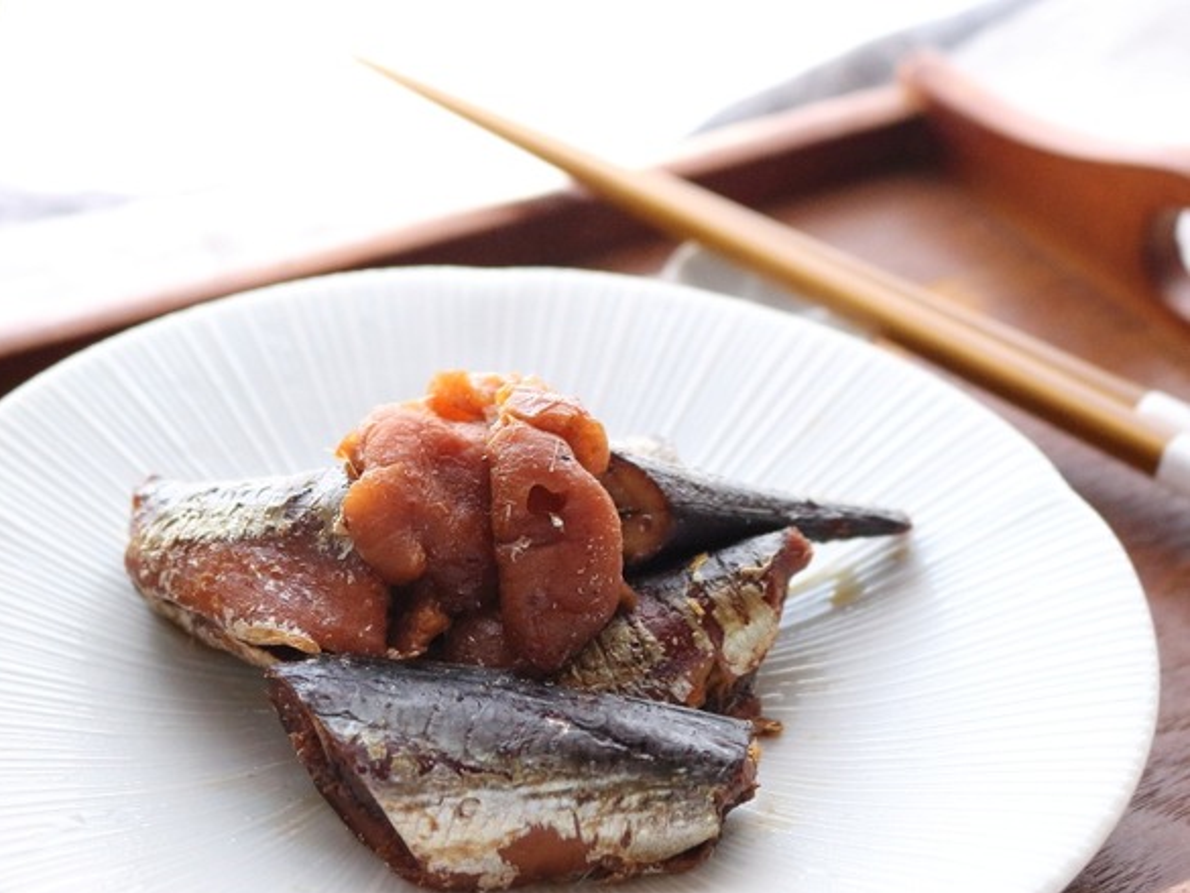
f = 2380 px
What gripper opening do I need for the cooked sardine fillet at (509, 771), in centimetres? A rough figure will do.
3
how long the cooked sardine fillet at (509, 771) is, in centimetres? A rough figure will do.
6
